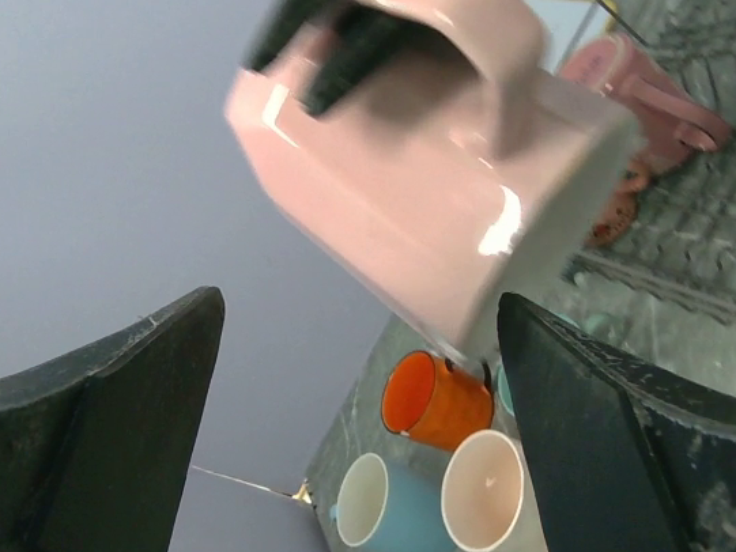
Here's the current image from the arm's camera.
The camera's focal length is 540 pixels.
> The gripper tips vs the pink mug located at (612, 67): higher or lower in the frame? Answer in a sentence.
The gripper tips are lower in the frame.
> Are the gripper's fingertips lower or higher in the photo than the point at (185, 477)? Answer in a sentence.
In the photo, the gripper's fingertips appear higher than the point at (185, 477).
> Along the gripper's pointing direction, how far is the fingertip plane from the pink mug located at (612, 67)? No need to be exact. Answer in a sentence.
To be level with the pink mug located at (612, 67), the gripper must still advance 314 millimetres.
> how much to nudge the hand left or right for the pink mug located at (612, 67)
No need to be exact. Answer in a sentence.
Centering the tool tip on the pink mug located at (612, 67) calls for a sideways translation of 202 millimetres right.
